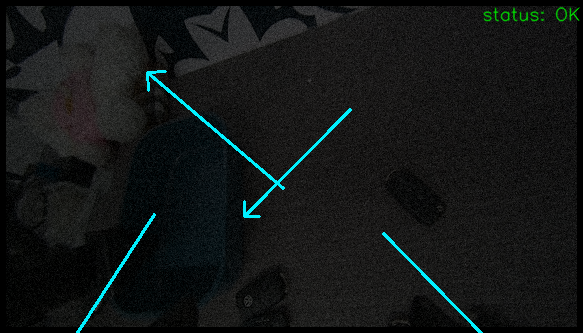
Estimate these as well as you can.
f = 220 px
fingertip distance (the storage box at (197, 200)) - 322 mm
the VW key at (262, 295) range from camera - 271 mm
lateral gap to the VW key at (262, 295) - Left 62 mm
